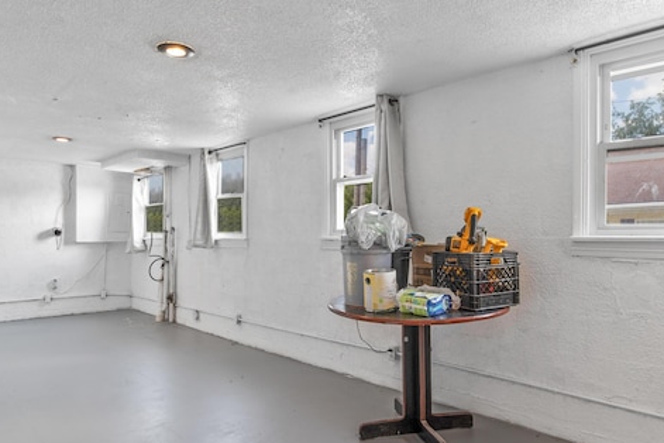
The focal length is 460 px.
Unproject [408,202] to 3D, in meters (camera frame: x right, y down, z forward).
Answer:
(0.60, -0.14, 3.70)

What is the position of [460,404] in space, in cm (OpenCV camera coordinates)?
(92, 132, 332)

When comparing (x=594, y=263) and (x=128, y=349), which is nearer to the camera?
(x=594, y=263)

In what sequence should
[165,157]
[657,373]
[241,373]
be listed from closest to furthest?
[657,373], [241,373], [165,157]

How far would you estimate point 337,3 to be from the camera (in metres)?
2.28

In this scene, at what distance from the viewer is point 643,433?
2551 millimetres

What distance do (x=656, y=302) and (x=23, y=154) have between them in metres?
7.14

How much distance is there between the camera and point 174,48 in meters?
2.74

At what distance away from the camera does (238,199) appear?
5611 millimetres

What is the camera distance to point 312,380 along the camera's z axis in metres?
3.95

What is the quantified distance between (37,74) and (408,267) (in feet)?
9.37

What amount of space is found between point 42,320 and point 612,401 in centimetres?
699

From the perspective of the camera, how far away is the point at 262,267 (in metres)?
5.12

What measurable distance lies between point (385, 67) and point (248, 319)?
3.30 meters

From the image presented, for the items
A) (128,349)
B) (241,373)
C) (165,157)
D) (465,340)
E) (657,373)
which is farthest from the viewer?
(165,157)

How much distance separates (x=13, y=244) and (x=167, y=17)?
589 cm

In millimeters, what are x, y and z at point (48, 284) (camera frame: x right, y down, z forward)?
(-4378, 971, 6910)

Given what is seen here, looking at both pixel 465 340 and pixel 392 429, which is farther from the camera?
pixel 465 340

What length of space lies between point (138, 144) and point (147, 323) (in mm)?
2531

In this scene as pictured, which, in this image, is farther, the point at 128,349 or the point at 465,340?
the point at 128,349

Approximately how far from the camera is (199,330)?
599 centimetres

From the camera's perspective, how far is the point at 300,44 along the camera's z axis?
276cm

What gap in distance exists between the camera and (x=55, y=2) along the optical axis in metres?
2.19
